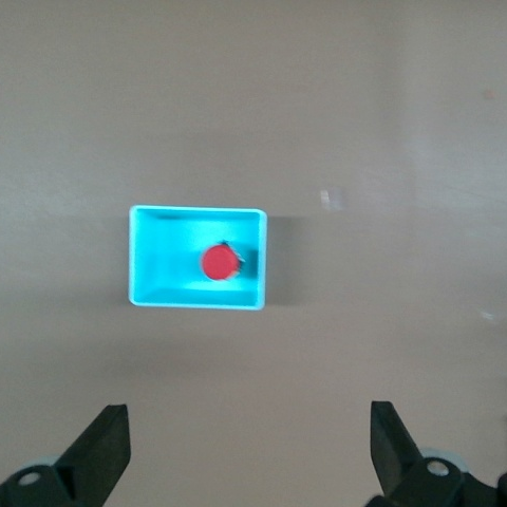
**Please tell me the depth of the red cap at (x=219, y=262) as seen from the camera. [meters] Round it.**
0.44 m.

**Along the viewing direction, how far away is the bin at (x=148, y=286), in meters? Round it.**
0.48 m.

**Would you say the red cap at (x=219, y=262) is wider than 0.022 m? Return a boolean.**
True

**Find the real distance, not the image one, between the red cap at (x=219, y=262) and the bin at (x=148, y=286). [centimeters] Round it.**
10 cm.

